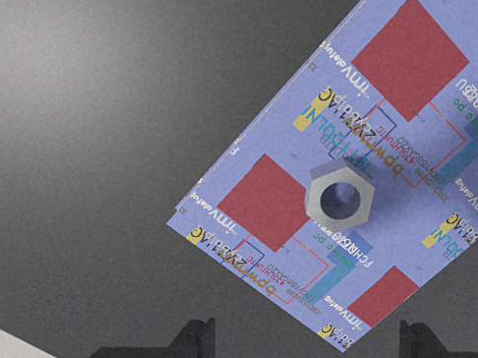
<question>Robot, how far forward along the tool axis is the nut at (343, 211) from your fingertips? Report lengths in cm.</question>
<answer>9.0 centimeters</answer>
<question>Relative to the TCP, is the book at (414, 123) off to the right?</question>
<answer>Yep</answer>
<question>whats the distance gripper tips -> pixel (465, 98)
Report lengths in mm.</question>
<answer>150 millimeters</answer>
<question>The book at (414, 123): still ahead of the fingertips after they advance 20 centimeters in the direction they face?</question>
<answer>Nope</answer>
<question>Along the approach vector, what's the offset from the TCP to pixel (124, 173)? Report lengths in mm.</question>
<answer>106 millimeters</answer>
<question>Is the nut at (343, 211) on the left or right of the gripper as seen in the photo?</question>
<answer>Right</answer>
